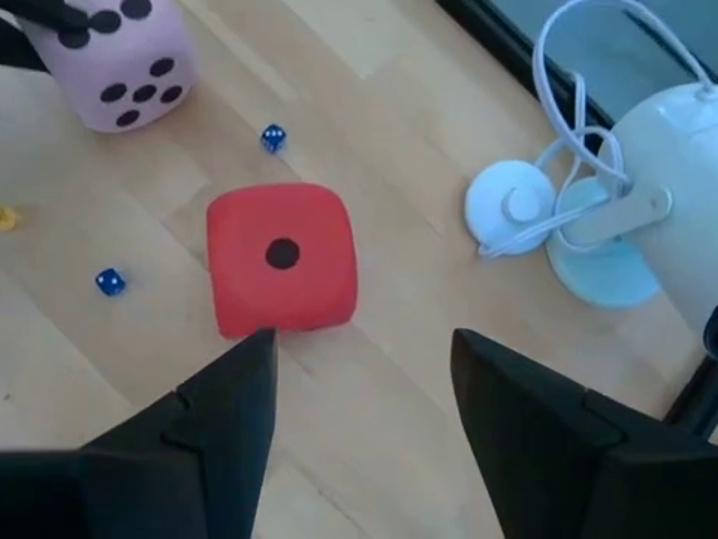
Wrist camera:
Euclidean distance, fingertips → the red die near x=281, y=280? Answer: 151 mm
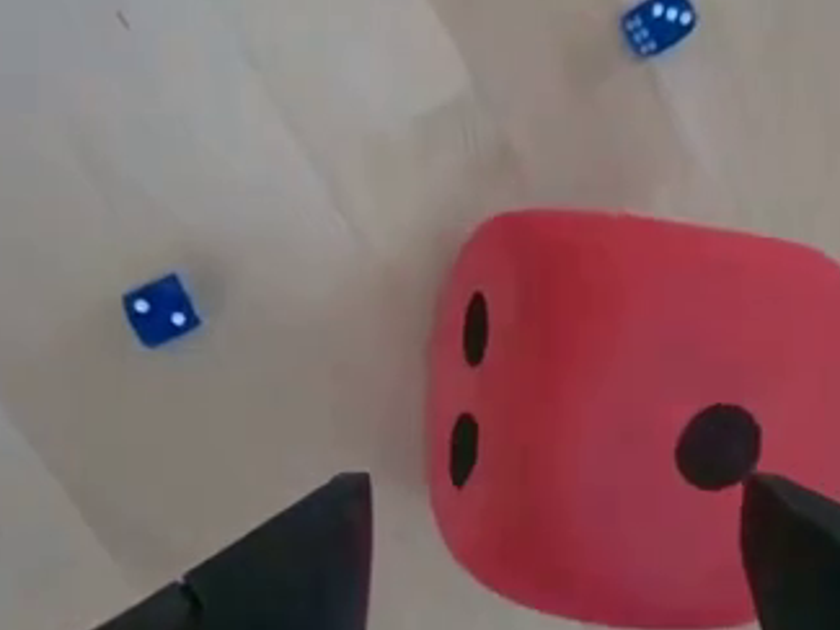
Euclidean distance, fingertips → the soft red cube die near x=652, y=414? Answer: 52 mm
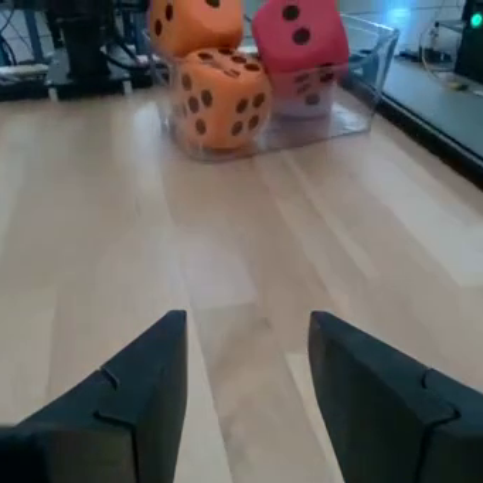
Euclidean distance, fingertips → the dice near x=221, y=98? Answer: 379 mm
